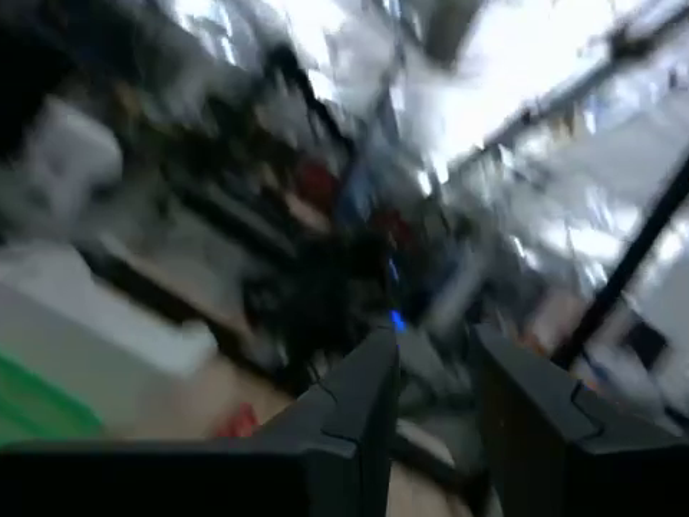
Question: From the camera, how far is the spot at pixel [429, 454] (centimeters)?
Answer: about 78.2 centimeters

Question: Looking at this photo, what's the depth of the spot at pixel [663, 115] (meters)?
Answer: about 2.739 meters

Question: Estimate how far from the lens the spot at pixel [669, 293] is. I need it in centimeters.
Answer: about 270.2 centimeters

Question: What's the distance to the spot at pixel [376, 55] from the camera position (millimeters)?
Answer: about 3113 millimeters

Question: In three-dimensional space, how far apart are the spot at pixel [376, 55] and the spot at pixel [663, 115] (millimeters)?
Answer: about 1894 millimeters

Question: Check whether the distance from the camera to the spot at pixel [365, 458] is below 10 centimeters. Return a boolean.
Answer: true

